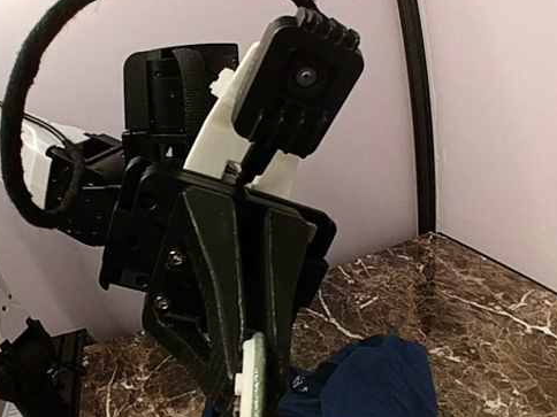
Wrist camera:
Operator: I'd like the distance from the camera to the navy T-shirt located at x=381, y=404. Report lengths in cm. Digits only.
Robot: 34.4
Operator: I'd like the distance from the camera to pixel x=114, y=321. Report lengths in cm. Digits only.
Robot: 64.8
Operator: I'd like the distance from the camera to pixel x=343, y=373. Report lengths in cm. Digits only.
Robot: 36.9
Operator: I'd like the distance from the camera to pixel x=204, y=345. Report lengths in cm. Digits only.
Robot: 13.4
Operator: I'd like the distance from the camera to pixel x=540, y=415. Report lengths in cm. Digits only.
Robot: 32.4
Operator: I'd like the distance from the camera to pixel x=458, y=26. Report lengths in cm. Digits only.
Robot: 60.5
